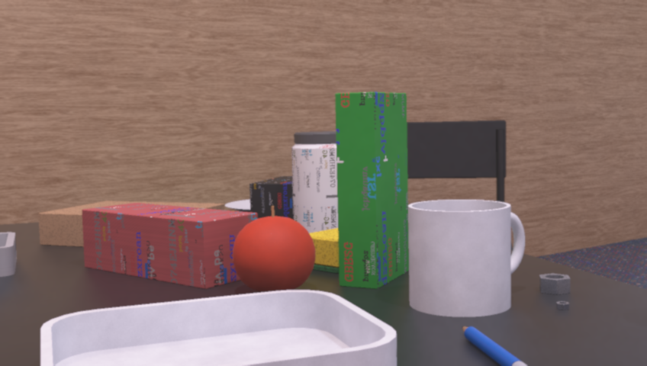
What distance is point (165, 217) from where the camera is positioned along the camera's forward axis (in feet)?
2.586

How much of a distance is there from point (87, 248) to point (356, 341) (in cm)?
44.9

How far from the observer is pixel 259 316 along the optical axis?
0.594 m

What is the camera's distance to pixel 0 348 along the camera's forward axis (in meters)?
0.576

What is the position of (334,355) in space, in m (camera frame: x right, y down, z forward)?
(0.006, 0.098, 0.443)

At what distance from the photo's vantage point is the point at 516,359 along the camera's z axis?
0.492 metres

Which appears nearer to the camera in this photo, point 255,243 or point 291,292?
point 291,292

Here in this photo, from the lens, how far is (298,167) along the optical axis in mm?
1018

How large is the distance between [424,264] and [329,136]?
1.271 feet

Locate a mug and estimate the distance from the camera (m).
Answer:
[462,256], 0.629 m

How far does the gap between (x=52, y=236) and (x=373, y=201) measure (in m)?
0.515

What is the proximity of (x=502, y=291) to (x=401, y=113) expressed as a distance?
0.229 m

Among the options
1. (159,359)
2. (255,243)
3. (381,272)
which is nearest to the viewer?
(159,359)

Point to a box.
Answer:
[371, 187]

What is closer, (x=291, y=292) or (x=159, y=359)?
(x=159, y=359)

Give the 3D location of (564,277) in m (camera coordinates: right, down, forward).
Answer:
(0.219, 0.086, 0.712)

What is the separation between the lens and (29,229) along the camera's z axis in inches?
47.61

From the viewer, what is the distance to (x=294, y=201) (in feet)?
3.391

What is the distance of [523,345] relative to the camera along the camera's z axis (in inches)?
21.83
